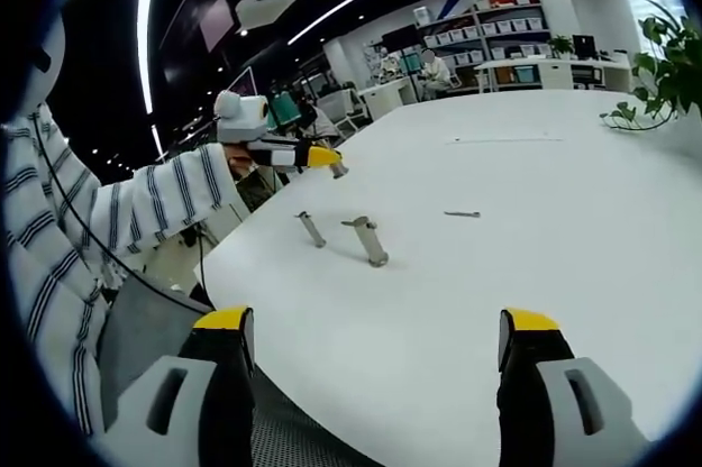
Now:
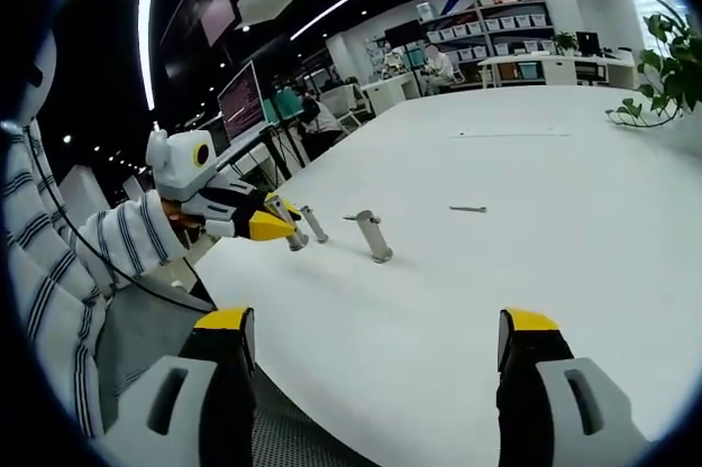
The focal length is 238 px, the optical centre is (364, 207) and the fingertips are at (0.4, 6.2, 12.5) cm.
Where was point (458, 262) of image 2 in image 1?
[453, 265]
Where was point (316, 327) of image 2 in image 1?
[313, 328]
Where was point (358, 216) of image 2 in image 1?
[355, 221]
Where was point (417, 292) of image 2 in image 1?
[412, 294]
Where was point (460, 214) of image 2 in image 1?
[454, 219]
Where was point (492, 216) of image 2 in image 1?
[486, 220]
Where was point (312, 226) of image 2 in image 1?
[310, 231]
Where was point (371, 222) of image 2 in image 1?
[367, 228]
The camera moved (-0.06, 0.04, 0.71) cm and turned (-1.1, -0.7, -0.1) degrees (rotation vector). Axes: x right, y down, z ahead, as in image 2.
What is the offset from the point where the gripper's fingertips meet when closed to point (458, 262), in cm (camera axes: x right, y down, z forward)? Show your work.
Same point in image 1: (453, 265)
Lens distortion: small
Corrected for the turn = (453, 265) rotated by (1.1, 0.7, 0.1) degrees = (456, 261)
Parallax in x = 456 - 458 = -2 px, too small to triangulate
Depth: about 23.7 cm
Right of the camera: about 10.1 cm
Down from the camera: about 5.8 cm
Offset = (right, down, depth) - fingertips = (10.1, 5.8, 23.7) - (0.4, 6.2, 12.5) = (9.7, -0.4, 11.2) cm
Is that point where the fingertips would close? no
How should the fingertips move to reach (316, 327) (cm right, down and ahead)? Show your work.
Same point in image 1: (313, 328)
Lens distortion: too large to triangulate
Depth: about 23.3 cm
Right of the camera: about -5.3 cm
Down from the camera: about 13.1 cm
Offset = (right, down, depth) - fingertips = (-5.3, 13.1, 23.3) - (0.4, 6.2, 12.5) = (-5.7, 6.9, 10.8) cm
Is that point where the fingertips would close? no
